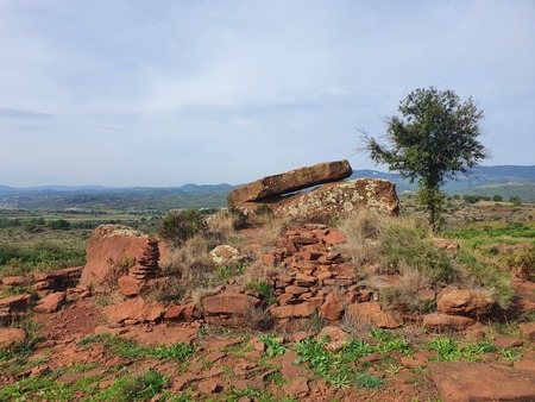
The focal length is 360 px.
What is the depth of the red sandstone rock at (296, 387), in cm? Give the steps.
Opposite edges: (283, 387), (309, 387)
Physical span ≈ 30.6 cm
Span in the image = 309 - 283 = 26 px
Distance = focal length × physical span / span in the image = 360 × 30.6 / 26 = 423.7 cm
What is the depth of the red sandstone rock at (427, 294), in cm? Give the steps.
Opposite edges: (417, 295), (435, 295)
Physical span ≈ 30.1 cm
Span in the image = 435 - 417 = 18 px
Distance = focal length × physical span / span in the image = 360 × 30.1 / 18 = 602.0 cm
